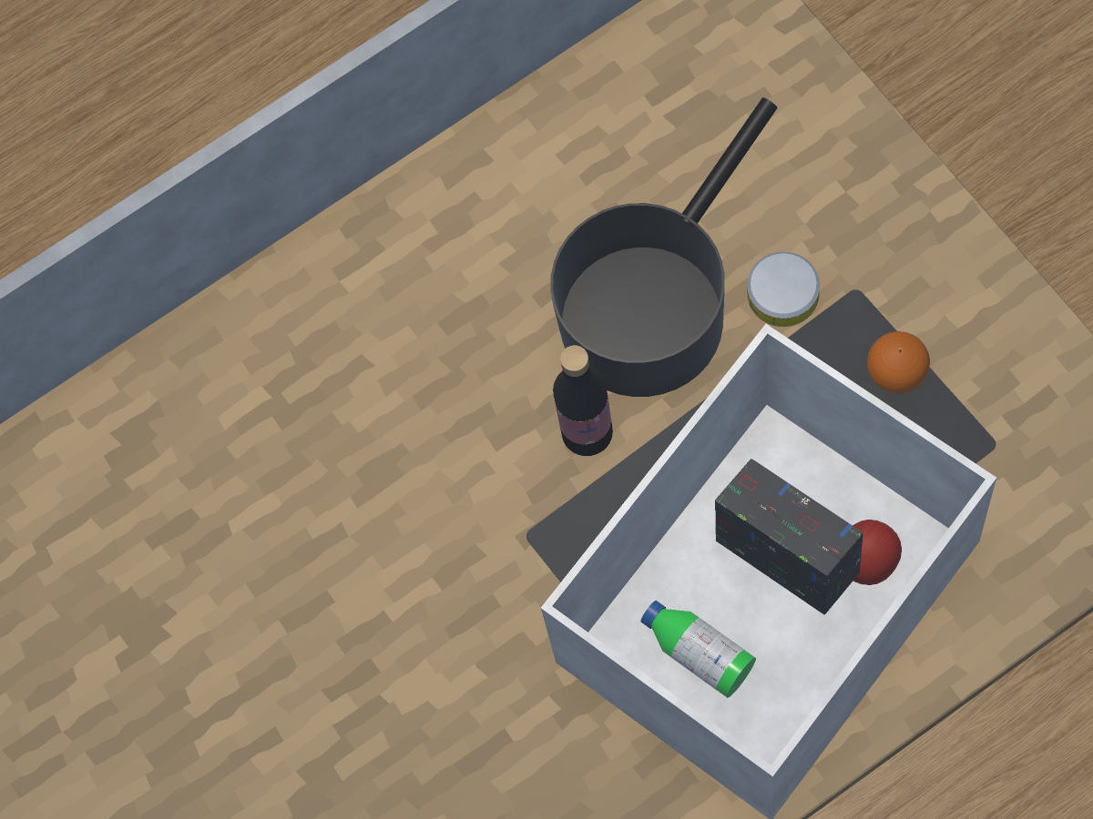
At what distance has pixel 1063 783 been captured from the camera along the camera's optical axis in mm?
3521

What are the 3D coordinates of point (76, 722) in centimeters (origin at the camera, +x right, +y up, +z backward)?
(-53.4, -35.6, -290.2)

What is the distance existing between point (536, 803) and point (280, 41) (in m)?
1.63

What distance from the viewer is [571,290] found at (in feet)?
9.98

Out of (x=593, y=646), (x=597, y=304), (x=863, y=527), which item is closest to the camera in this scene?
(x=593, y=646)

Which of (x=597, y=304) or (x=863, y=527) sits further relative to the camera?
(x=597, y=304)

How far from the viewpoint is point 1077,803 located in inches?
138.15

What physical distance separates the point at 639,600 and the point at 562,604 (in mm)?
207

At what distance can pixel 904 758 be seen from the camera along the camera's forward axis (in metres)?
3.55

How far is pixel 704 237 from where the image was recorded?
293.9cm

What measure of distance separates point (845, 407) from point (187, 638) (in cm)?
79.7

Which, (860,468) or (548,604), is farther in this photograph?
(860,468)

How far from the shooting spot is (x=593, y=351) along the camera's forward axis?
2891 mm

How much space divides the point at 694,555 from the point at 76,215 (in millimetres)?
1449

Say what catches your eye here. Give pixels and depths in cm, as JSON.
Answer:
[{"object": "can", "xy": [783, 288], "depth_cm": 298.8}, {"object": "box", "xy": [788, 536], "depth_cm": 272.6}]

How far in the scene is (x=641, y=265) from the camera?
3046 mm

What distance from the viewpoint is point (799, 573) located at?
274.6 centimetres

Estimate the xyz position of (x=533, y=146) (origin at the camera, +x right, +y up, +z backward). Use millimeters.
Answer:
(-16, 322, -3118)
